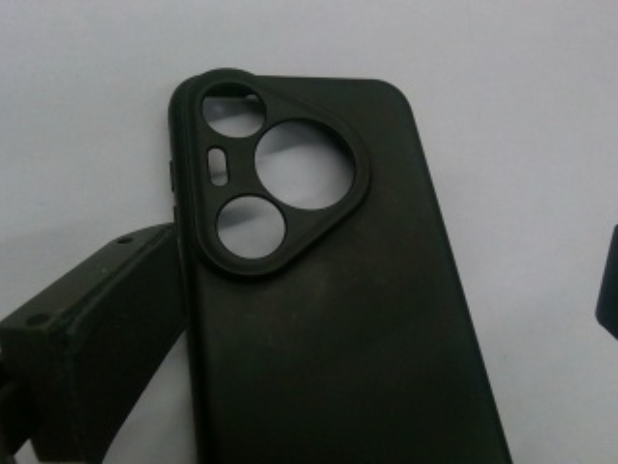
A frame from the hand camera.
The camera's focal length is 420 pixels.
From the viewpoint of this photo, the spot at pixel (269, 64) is 0.148 m away.
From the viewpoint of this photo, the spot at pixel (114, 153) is 0.125 m away.
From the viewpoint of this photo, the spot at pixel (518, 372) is 0.127 m away.
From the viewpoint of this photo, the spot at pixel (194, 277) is 0.109 m away.
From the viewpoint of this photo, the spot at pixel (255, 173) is 0.120 m away.
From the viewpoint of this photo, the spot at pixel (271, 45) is 0.151 m away.
